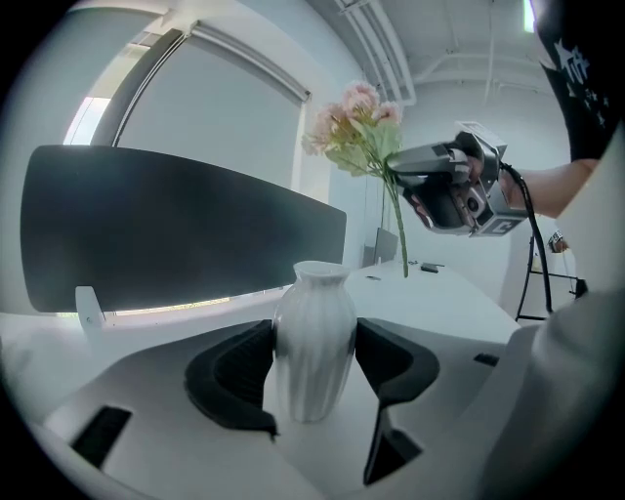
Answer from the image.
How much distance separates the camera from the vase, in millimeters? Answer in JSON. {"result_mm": 68}
